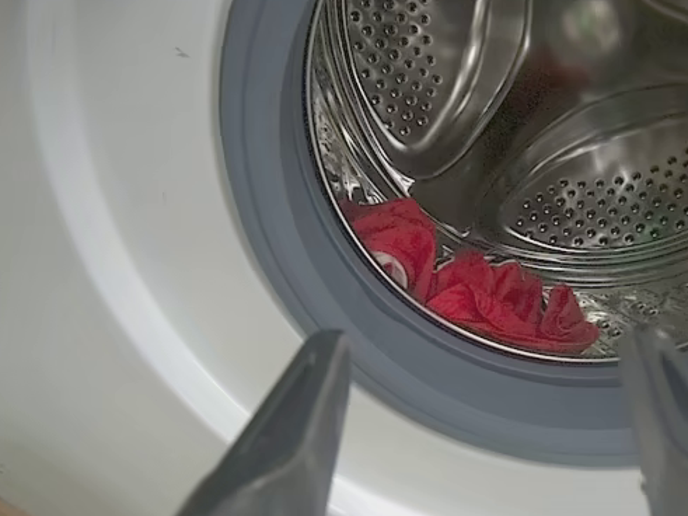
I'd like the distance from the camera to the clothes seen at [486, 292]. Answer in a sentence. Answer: The clothes seen at [486, 292] is at a depth of 50.1 centimeters.
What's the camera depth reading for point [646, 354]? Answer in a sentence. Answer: From where the picture was taken, point [646, 354] is about 9.0 centimeters away.
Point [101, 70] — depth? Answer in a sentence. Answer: Measured from the camera, point [101, 70] is 35.7 centimeters away.
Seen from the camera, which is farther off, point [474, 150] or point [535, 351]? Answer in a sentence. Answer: Comparing point [535, 351] and point [474, 150], the more distant object is point [474, 150].
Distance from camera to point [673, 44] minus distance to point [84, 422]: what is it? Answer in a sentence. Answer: The depth gap between point [84, 422] and the farther point [673, 44] is 14.6 centimeters.
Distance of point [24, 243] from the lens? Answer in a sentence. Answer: Point [24, 243] sits 39.8 centimeters from the camera.
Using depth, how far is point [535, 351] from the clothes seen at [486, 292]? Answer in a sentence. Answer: The Euclidean distance from point [535, 351] to the clothes seen at [486, 292] measures 6.5 centimeters.
